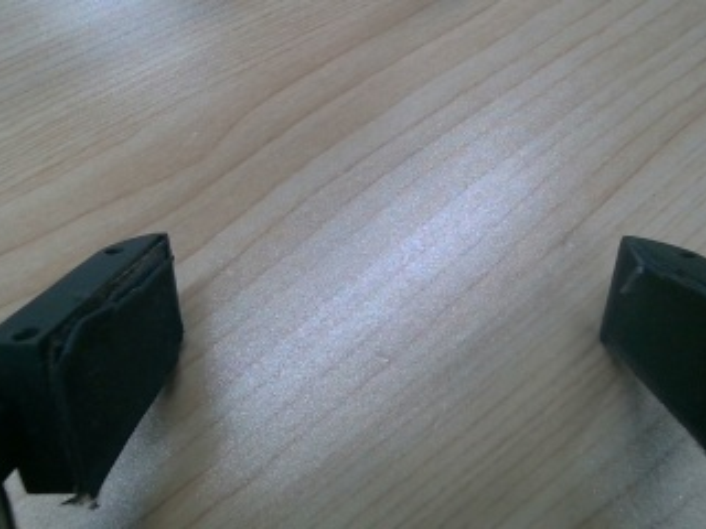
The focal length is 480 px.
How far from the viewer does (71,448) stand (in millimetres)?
61

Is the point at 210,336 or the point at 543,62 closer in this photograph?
the point at 210,336

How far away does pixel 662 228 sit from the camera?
112mm

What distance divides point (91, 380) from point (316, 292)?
50mm

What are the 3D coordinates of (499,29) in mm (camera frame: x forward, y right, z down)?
(138, 43, -68)

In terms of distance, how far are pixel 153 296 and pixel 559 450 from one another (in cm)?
8.1

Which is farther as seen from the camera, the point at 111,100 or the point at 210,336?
the point at 111,100

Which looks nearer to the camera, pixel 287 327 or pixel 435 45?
pixel 287 327

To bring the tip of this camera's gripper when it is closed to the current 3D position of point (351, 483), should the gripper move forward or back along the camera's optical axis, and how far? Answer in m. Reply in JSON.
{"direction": "back", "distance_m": 0.021}

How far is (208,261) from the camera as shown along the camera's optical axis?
0.108m

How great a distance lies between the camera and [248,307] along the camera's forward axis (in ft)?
0.340

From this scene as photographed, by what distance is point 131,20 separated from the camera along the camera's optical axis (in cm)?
13.7

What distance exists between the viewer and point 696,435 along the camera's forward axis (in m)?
0.069

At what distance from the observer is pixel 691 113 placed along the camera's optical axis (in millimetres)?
126

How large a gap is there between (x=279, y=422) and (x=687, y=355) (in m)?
0.071

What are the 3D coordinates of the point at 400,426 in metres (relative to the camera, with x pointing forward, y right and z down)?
(0.094, 0.009, 0.032)

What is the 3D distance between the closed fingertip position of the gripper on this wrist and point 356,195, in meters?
0.022

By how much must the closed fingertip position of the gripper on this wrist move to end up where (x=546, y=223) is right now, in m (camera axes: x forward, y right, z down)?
(0.001, 0.034, -0.012)

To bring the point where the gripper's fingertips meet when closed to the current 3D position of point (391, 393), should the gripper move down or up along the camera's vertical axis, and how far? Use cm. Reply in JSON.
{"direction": "down", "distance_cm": 2.4}

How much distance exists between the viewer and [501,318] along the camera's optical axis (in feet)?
0.338

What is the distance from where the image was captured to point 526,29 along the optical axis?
138mm

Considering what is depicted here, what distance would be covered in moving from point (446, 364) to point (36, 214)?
0.099 m

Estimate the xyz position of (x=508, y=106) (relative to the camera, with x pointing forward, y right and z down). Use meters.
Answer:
(0.126, 0.041, -0.042)

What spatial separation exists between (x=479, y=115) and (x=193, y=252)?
0.263 feet
